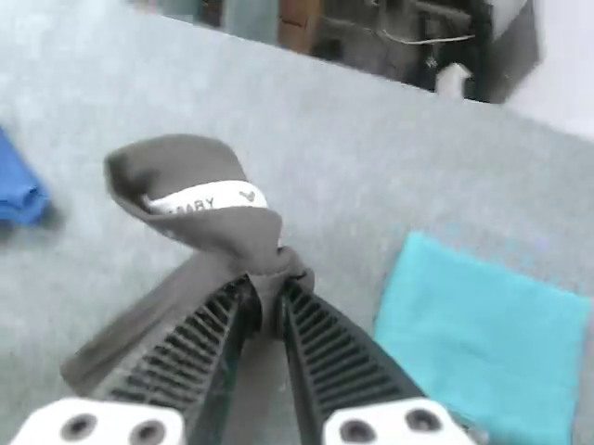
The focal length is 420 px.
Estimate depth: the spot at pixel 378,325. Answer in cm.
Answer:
35.6 cm
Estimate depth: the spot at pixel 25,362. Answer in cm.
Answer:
32.1 cm
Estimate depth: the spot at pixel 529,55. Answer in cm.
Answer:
126.6 cm
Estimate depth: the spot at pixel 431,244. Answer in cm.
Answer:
39.1 cm
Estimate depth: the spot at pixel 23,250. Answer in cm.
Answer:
35.6 cm
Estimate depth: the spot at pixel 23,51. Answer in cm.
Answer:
44.7 cm
